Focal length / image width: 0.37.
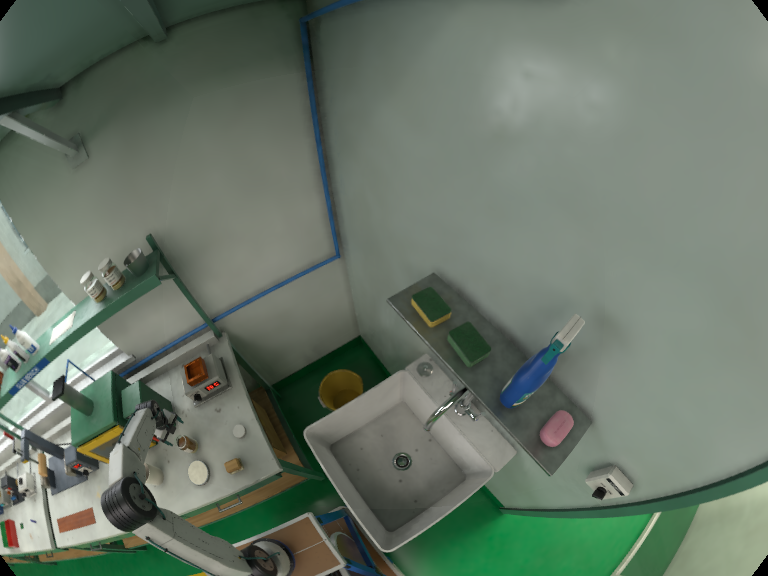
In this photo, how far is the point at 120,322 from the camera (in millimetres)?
872

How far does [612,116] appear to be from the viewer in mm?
233

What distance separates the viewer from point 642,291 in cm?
30.3

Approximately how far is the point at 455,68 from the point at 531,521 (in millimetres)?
2200

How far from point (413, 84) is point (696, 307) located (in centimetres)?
66.8

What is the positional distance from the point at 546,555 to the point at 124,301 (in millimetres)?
2541

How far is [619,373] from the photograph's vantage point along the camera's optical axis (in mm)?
386

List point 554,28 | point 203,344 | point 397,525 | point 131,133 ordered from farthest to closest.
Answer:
point 203,344
point 397,525
point 131,133
point 554,28

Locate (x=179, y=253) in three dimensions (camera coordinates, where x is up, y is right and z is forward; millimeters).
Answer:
(139, -826, 925)

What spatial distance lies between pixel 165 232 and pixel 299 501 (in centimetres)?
168.8

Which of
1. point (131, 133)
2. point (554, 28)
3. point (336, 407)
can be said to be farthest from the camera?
point (336, 407)

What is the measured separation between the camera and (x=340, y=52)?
2.057ft

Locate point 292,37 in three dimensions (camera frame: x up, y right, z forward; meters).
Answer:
(0.865, -0.316, 0.664)

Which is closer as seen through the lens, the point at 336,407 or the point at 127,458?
the point at 127,458

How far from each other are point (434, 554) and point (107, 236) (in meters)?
2.265

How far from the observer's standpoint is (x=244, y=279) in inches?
47.54

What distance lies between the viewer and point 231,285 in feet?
3.871

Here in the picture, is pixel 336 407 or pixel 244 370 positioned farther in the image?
pixel 336 407

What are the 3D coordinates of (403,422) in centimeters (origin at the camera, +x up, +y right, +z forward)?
(-64.2, 9.3, 123.8)

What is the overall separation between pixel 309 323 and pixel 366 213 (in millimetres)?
912

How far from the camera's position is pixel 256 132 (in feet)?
2.758

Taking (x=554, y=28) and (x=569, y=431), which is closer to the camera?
(x=554, y=28)

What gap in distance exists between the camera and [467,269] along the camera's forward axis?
679 mm
